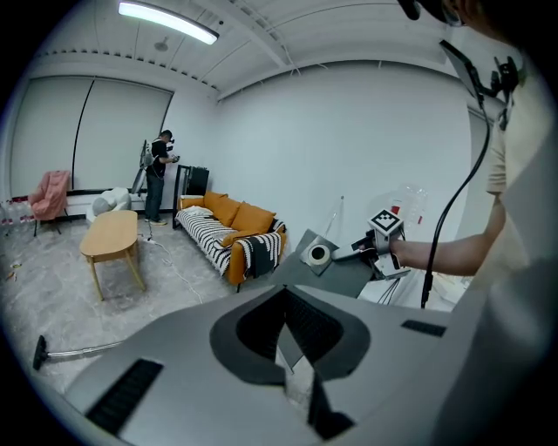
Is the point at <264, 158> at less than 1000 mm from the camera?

no

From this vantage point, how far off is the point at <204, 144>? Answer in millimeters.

2411 mm

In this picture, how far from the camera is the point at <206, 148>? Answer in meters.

2.476 m

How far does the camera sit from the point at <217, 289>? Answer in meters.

1.100 m

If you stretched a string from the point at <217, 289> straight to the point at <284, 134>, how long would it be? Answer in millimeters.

1874 mm

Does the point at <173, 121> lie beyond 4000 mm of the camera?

no

